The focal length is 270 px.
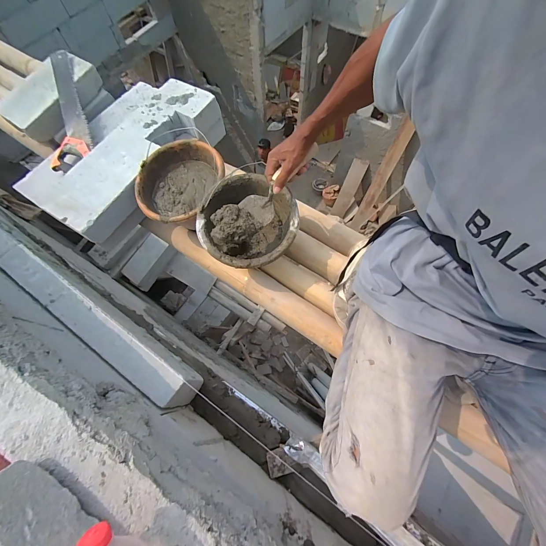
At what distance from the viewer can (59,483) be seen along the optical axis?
35.3 cm

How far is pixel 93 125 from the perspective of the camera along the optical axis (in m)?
0.914

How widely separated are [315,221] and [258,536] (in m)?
0.742

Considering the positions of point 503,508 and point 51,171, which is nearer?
point 51,171

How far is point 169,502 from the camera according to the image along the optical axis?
36.3cm

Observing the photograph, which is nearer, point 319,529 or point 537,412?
point 537,412

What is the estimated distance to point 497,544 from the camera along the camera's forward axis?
945 mm

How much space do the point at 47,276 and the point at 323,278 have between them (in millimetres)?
729

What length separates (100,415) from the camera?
0.410 m

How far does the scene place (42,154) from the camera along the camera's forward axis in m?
1.098

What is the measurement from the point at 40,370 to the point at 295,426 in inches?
78.84

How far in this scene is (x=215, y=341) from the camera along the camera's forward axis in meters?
2.606

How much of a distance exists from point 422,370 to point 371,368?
2.63 inches

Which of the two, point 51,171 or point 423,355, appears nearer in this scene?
point 423,355

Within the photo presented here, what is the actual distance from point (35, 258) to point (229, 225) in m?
0.535

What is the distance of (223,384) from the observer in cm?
78.2

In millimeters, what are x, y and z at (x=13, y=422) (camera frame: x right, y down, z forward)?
(-359, 207, 371)

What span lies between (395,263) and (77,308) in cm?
70.5

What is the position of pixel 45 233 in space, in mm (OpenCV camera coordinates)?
(-1565, -271, 1842)

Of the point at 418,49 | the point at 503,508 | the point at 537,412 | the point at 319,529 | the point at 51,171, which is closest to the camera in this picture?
the point at 418,49

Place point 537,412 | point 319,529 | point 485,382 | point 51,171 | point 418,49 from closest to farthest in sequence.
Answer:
point 418,49 < point 537,412 < point 485,382 < point 319,529 < point 51,171

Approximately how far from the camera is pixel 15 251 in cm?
70.3

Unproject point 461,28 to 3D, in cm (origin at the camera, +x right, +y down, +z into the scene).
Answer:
(12.1, -15.6, 17.1)
